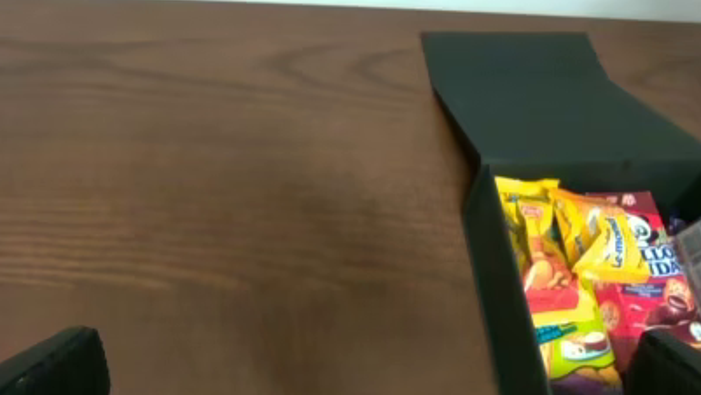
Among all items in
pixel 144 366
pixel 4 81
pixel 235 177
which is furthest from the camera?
pixel 4 81

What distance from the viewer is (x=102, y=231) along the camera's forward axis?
1.561 ft

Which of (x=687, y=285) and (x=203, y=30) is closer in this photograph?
(x=687, y=285)

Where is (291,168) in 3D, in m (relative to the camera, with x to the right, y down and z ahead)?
(-0.054, -0.027, 0.522)

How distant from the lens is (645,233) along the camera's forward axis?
0.451 m

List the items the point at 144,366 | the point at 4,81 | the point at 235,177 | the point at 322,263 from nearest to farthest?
the point at 144,366 < the point at 322,263 < the point at 235,177 < the point at 4,81

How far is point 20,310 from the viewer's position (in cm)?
43.6

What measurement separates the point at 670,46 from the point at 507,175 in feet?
1.195

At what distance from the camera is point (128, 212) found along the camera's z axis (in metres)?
0.486

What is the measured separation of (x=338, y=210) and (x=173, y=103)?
0.200 m

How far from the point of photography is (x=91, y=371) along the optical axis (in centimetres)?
9.5

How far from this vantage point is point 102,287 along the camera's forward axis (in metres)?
0.450

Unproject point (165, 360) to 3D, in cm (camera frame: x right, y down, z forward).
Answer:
(-13.5, 11.8, 42.3)

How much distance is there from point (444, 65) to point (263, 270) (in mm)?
300

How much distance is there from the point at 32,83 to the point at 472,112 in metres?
0.431

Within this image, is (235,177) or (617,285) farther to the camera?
(235,177)

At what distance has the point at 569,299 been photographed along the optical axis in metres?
0.422

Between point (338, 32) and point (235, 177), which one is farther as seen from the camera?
point (338, 32)

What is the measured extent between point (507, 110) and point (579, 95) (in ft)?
0.322

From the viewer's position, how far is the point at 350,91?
57.9 centimetres

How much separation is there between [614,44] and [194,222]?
51.0cm

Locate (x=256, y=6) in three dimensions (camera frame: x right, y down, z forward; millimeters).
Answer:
(-109, -221, 642)

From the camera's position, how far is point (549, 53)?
0.626 meters
